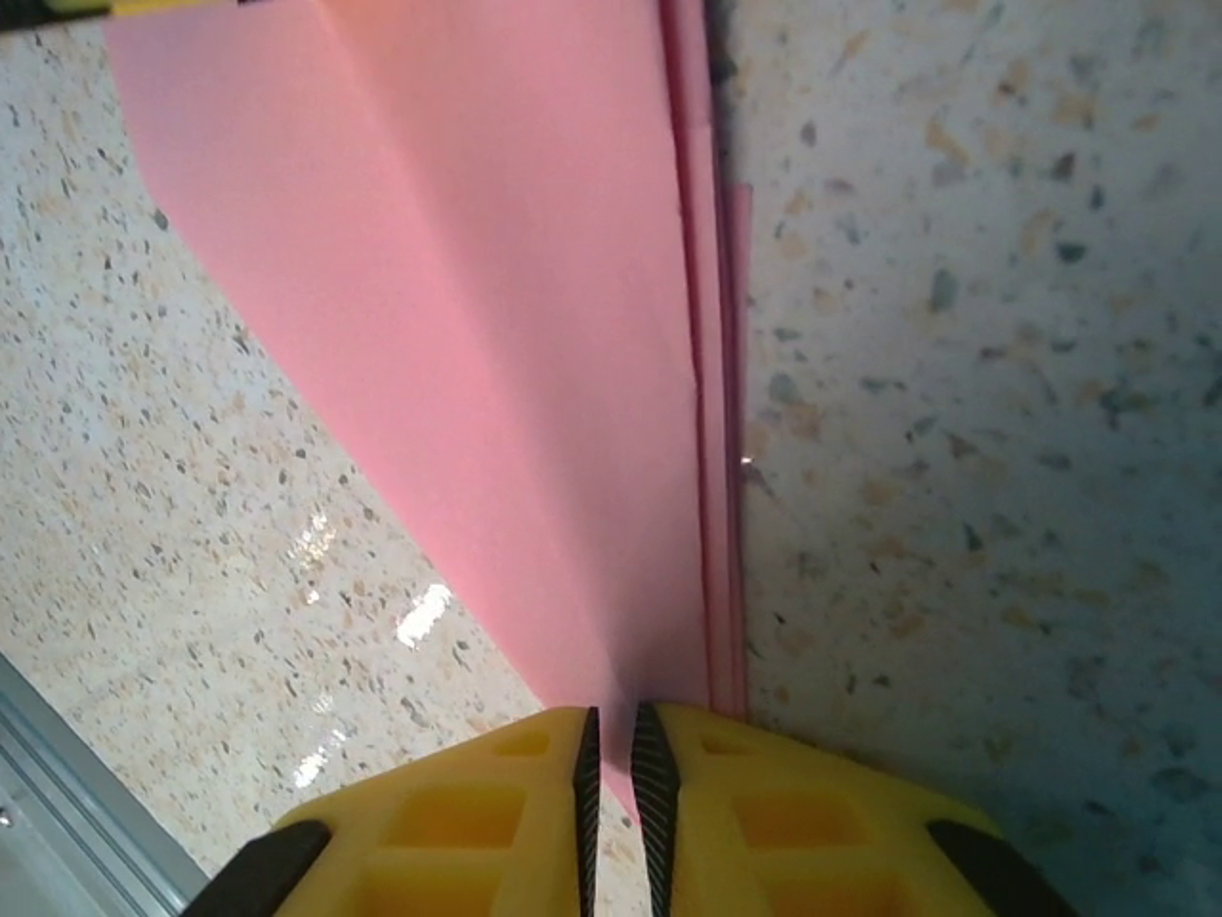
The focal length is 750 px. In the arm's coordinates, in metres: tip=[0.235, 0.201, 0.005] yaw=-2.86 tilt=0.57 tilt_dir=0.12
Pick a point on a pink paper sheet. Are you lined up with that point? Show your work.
Pink paper sheet: pixel (426, 190)
Where the gripper would land: (625, 743)
Gap right in the picture ≈ -0.024 m
Gap up in the picture ≈ 0.064 m
Picture right, in the arm's axes = (cos(yaw), sin(yaw)) = (cos(-2.86), sin(-2.86)) = (-0.961, -0.278)
Picture up, in the arm's axes = (-sin(yaw), cos(yaw)) = (0.278, -0.961)
Move = gap right × picture right + gap up × picture up = -0.024 × (-0.961, -0.278) + 0.064 × (0.278, -0.961) = (0.041, -0.055) m
New position = tip + move = (0.235, 0.201) + (0.041, -0.055) = (0.276, 0.146) m
Distance to move = √(0.041² + (-0.055)²) = 0.069 m
Lined up (within 0.02 m)? 0.069 ≥ 0.02, so no
